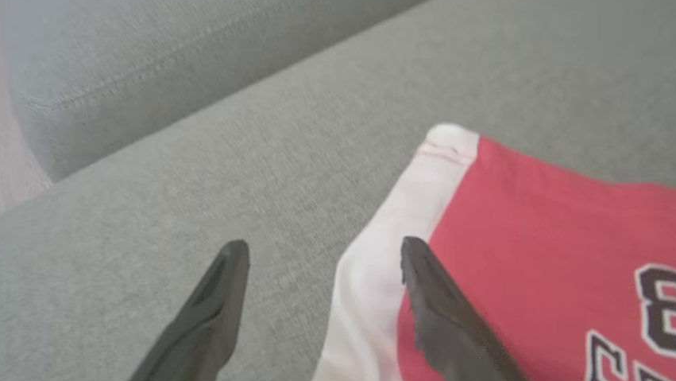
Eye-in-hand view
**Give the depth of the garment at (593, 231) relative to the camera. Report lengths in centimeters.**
It's 12.3 cm away.

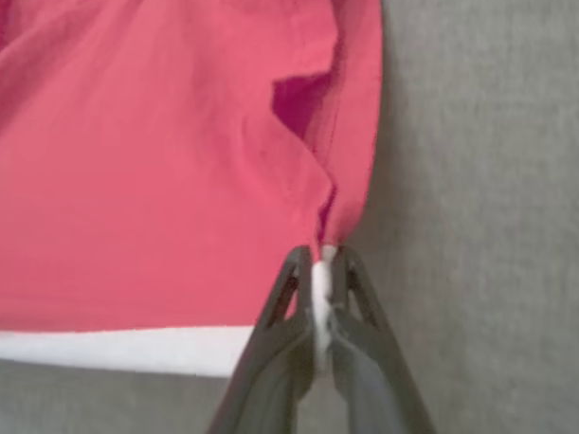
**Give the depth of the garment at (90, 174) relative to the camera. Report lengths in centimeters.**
It's 19.5 cm away.

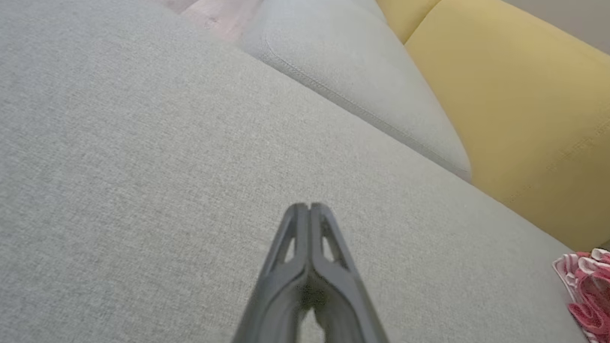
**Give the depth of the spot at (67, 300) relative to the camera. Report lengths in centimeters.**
It's 16.7 cm away.

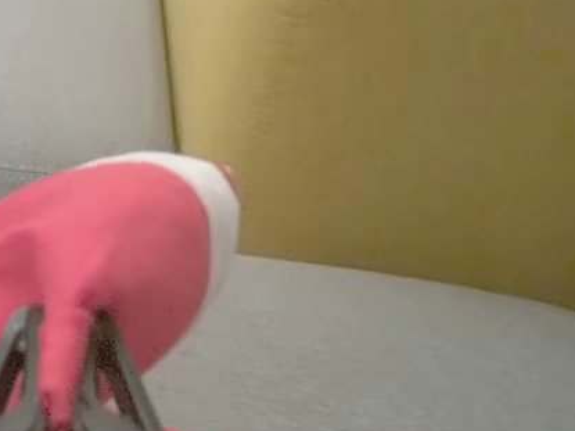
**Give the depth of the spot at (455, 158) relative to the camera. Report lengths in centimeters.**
It's 50.4 cm away.

